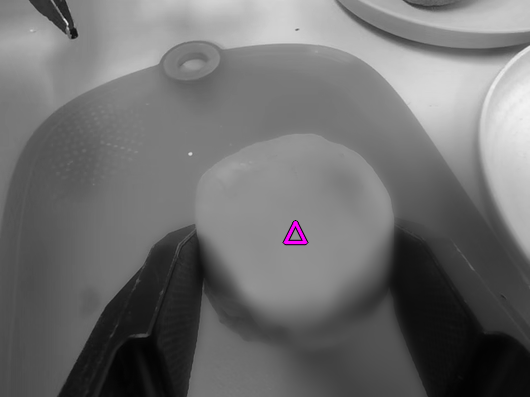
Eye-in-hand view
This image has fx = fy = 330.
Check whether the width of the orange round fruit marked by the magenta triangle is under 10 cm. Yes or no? yes
